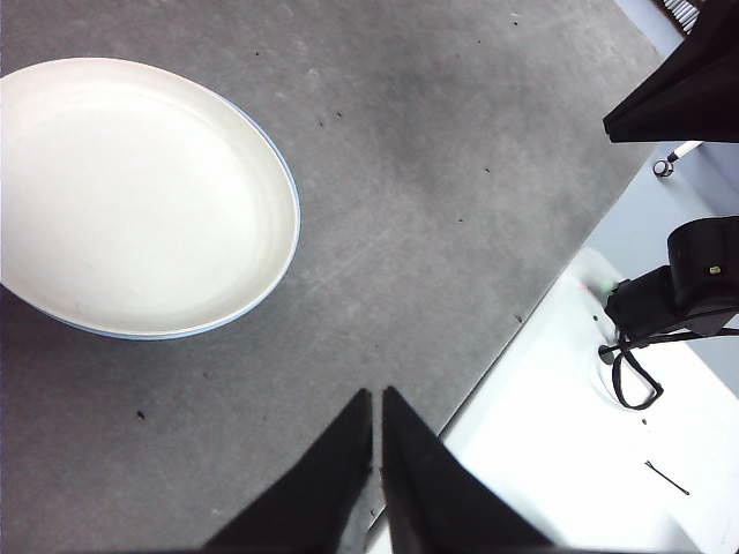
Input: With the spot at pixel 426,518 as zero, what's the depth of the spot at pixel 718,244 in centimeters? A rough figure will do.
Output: Around 38 cm, I think.
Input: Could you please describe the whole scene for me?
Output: A round, shallow white dish with a thin blue rim sits on a dark grey, speckled surface, partly cut off at the left edge. To the right, past the edge of that surface, there is a white area with a black device and a looped black cable or strap. Dark, blurry shapes that look like parts of the gripper come in at the bottom and the upper right.
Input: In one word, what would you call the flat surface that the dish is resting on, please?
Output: Table
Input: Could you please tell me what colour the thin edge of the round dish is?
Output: Blue
